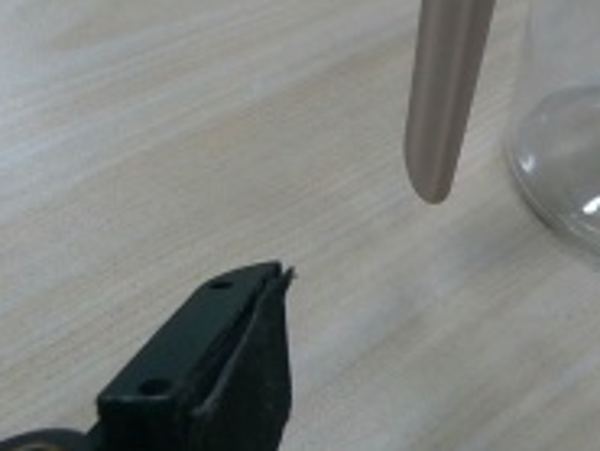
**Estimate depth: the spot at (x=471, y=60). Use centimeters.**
11.7

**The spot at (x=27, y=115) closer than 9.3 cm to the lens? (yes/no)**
No

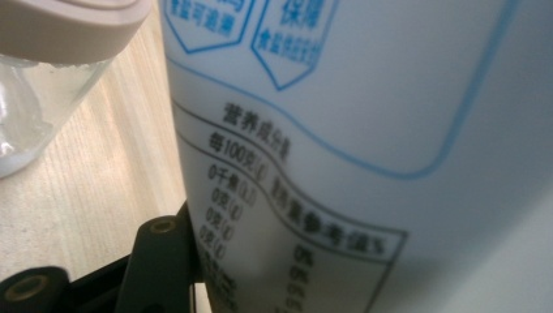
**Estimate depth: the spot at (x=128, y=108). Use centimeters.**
17.8

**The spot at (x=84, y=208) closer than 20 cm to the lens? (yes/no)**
Yes

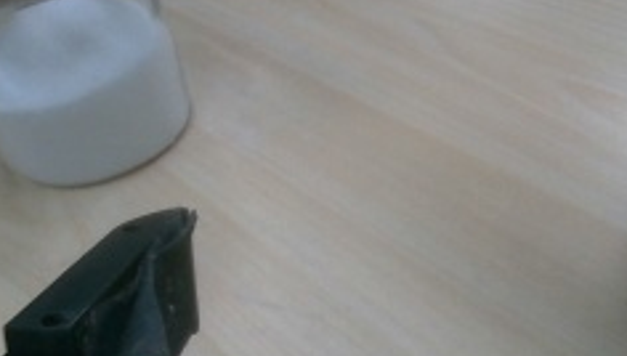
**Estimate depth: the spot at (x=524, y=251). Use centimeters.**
18.0

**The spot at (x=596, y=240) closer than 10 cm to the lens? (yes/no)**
No

